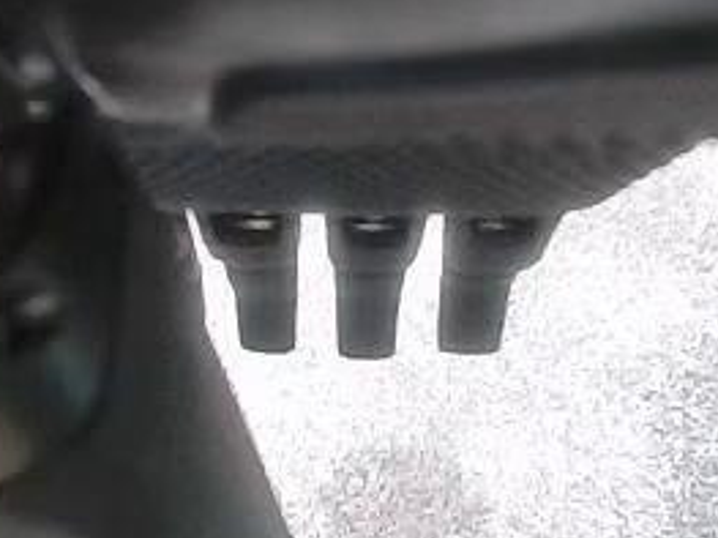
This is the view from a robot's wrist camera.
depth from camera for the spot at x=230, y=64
It's roughly 2.5 inches from the lens.
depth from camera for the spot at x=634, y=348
It's roughly 24.1 inches from the lens.
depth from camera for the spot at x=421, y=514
It's roughly 22.6 inches from the lens.
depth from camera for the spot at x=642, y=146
It's roughly 3.1 inches from the lens.
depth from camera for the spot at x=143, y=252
It's roughly 2.4 inches from the lens.
